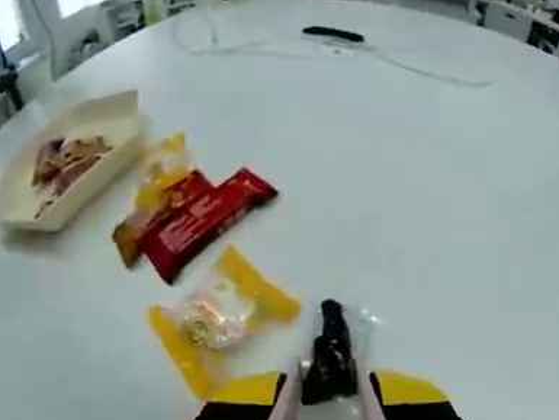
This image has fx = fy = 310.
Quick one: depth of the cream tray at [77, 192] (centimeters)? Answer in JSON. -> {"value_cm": 21.3}
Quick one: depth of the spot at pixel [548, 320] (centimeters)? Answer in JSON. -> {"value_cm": 12.5}
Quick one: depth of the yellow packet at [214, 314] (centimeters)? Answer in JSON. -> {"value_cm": 16.0}
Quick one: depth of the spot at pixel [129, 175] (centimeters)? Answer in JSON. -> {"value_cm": 25.5}
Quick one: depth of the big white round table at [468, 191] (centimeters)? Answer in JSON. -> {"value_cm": 20.4}
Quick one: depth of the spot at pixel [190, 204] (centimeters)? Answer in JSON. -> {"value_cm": 20.2}
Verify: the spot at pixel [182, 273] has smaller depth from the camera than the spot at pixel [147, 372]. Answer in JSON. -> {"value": false}
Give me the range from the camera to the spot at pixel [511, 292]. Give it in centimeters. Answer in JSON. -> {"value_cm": 14.4}
